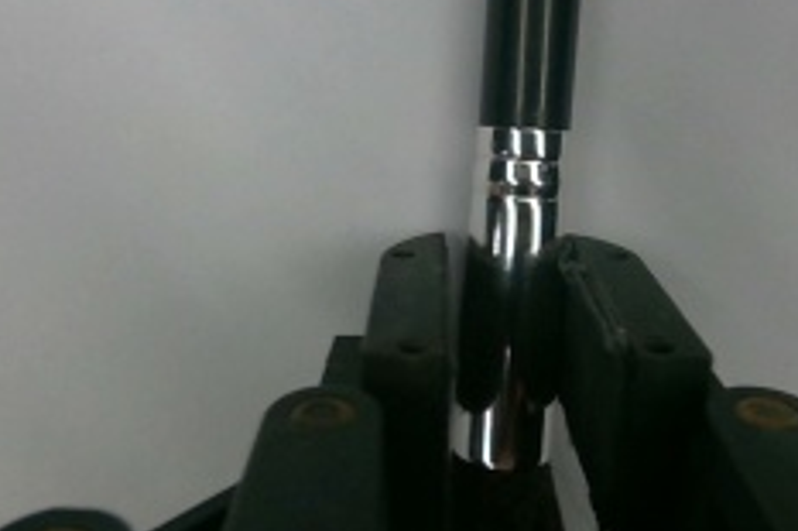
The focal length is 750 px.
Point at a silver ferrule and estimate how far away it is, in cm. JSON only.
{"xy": [498, 423], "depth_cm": 9.0}
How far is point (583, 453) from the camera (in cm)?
8.3
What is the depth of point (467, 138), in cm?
10.4
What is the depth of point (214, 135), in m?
0.101
